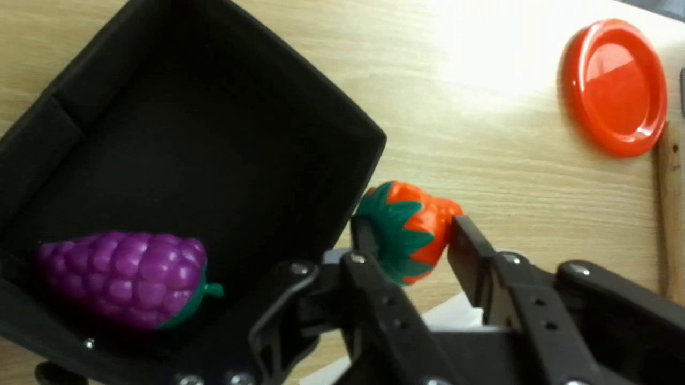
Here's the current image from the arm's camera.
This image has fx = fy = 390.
nearer to lens (the purple grapes at pixel (126, 278) / point (286, 124)): the purple grapes at pixel (126, 278)
the red-orange strawberry at pixel (396, 229) range from camera: 156 mm
farther object (point (217, 105) | point (124, 47)): point (217, 105)
the red-orange strawberry at pixel (396, 229) to the purple grapes at pixel (126, 278) straight line: 121 mm
point (429, 166) distance from lens: 299 mm
